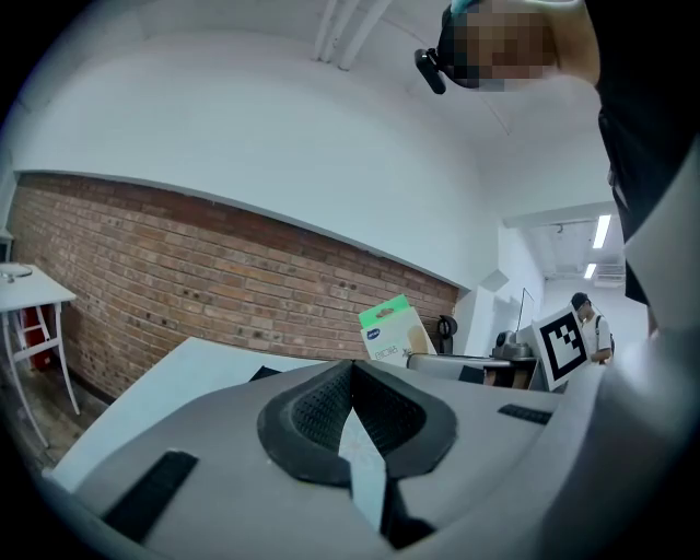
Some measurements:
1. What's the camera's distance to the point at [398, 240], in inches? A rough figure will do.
Around 35 inches.
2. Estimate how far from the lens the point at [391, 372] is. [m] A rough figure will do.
Close to 0.09 metres.
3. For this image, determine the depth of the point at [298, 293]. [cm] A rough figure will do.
82 centimetres from the camera.
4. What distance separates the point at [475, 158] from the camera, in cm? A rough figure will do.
It's 140 centimetres away.
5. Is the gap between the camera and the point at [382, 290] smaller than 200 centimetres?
yes
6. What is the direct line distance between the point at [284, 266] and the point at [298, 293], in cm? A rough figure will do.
About 15 centimetres, straight-line.
